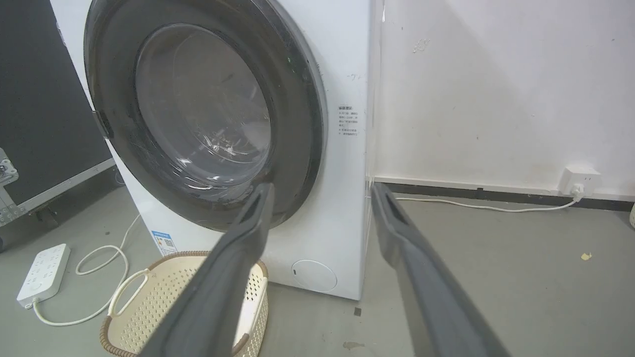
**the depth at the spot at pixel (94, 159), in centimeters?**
107.4 cm

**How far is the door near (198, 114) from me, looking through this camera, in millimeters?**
513 mm

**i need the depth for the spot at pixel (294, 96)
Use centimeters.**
33.5 cm

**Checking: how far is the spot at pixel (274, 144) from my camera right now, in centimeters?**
39.0 cm

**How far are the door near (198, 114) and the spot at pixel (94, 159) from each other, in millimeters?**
951 mm

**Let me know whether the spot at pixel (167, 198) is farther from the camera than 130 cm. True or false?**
false

